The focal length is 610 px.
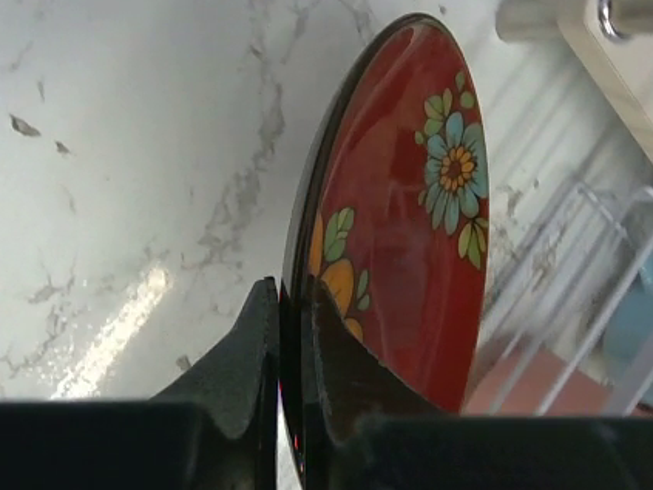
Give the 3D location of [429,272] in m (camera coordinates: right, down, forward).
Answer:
(0.038, 0.010, 0.229)

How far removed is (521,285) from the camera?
0.370 metres

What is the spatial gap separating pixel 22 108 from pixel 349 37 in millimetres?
145

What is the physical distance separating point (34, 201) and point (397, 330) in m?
0.150

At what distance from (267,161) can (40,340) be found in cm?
12.5

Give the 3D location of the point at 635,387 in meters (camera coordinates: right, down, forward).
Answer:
(0.126, 0.058, 0.253)

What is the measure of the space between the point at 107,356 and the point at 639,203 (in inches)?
13.30

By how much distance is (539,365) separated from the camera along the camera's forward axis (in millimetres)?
361

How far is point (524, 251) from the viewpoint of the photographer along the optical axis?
1.194 ft

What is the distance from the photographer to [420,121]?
21.0 centimetres

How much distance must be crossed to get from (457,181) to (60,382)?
18.8 centimetres

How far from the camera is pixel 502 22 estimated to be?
309 mm

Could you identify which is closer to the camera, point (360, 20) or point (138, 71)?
point (138, 71)

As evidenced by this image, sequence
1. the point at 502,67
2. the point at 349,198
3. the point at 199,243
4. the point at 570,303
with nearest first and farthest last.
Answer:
1. the point at 349,198
2. the point at 199,243
3. the point at 502,67
4. the point at 570,303

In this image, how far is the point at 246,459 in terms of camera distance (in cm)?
4.4

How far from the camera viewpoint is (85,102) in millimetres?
234

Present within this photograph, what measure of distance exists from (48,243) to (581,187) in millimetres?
298

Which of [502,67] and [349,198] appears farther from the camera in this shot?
[502,67]

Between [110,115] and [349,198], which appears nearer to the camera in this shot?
[349,198]

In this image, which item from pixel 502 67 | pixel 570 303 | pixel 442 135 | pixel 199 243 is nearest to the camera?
pixel 442 135

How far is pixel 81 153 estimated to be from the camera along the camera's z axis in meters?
0.239

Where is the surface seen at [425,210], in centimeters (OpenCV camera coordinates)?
(3.6, -1.3, 22.3)

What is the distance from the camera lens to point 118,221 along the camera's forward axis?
253 millimetres
